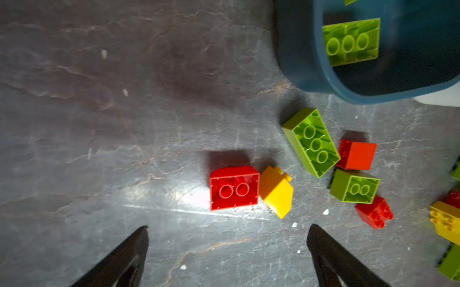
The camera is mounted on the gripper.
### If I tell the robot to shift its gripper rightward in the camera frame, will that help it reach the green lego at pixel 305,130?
Yes

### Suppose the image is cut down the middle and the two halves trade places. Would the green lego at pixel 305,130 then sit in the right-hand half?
No

